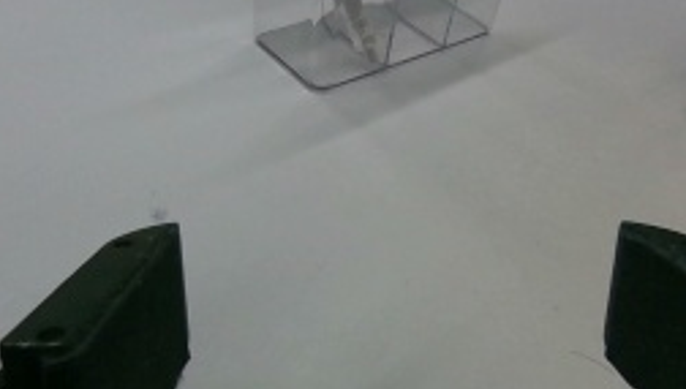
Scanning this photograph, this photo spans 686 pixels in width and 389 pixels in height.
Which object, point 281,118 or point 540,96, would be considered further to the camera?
point 540,96

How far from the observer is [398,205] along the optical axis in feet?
0.771

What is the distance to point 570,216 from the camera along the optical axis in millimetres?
241

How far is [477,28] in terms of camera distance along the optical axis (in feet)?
1.088

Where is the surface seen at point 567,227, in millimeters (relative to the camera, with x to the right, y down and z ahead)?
(90, 13, 236)

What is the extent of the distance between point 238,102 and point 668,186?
19.7 cm

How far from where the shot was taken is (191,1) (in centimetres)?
33.5

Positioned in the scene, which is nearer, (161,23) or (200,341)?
(200,341)

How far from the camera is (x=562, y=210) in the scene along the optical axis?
0.797 feet

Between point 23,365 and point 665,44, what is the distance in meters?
0.388

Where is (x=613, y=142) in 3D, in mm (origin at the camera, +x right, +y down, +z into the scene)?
(129, -25, 281)

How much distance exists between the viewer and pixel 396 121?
27.5cm

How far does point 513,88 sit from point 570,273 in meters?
0.121

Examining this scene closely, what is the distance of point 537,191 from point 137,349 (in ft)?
0.677

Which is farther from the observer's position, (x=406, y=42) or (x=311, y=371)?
(x=406, y=42)

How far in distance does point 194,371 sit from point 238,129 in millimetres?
116

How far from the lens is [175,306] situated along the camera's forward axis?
0.088 meters

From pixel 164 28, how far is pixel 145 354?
0.266 metres

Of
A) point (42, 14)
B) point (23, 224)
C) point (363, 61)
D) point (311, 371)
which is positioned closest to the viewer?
point (311, 371)

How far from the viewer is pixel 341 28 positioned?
26.5 cm

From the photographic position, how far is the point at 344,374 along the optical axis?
180mm

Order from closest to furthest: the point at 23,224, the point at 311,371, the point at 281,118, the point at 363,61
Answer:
the point at 311,371 → the point at 23,224 → the point at 281,118 → the point at 363,61

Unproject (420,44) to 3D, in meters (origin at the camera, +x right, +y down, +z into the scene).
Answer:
(0.040, -0.077, 0.307)
